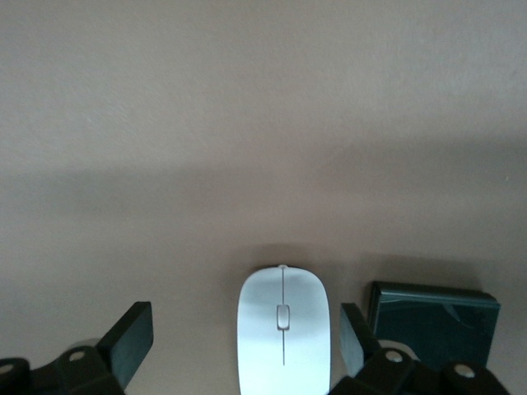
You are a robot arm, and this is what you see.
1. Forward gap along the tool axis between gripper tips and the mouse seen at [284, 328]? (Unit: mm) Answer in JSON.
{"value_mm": 24}
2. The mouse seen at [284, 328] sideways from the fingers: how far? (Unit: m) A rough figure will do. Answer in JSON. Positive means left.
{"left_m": -0.02}
